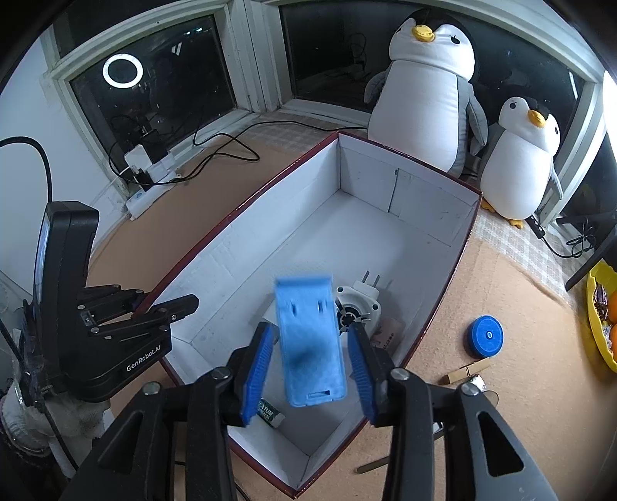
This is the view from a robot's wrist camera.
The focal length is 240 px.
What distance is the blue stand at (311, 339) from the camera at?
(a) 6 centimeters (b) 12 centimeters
b

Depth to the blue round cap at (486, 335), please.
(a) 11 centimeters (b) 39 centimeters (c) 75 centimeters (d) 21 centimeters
d

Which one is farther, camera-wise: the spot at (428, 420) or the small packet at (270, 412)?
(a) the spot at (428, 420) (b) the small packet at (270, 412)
b

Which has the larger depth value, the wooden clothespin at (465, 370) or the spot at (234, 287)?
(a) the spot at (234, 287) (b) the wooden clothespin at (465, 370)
a

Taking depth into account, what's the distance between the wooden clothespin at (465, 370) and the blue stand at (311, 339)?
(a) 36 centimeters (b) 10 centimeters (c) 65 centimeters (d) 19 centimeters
d

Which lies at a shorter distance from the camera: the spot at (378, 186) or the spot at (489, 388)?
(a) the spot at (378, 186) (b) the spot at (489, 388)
b

